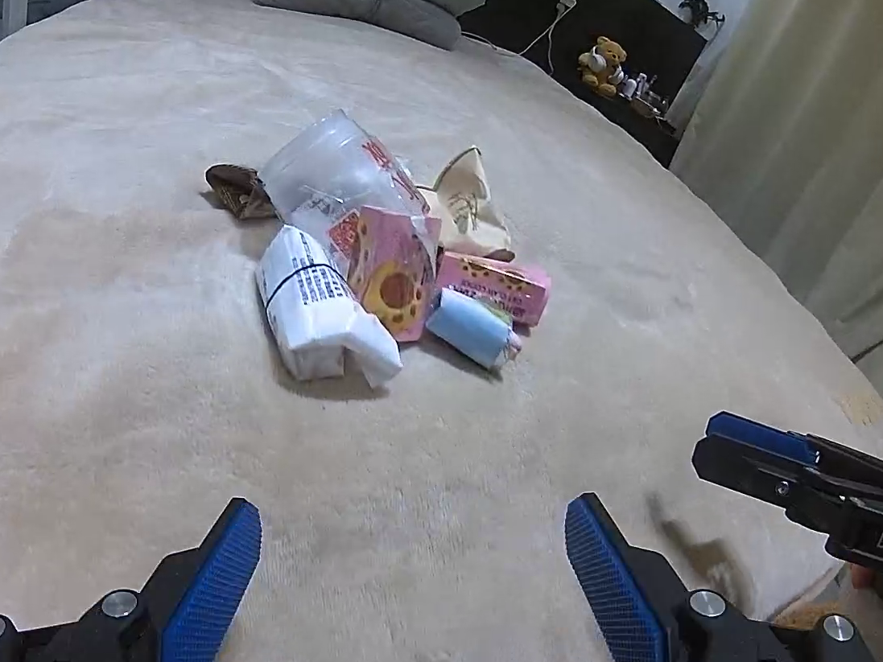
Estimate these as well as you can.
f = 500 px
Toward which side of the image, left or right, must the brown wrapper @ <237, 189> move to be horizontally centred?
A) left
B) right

B) right

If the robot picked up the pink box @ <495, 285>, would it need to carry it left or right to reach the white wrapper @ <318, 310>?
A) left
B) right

A) left

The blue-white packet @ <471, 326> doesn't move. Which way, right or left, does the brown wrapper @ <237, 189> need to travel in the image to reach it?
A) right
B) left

A) right

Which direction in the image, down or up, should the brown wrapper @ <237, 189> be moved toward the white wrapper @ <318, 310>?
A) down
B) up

A) down

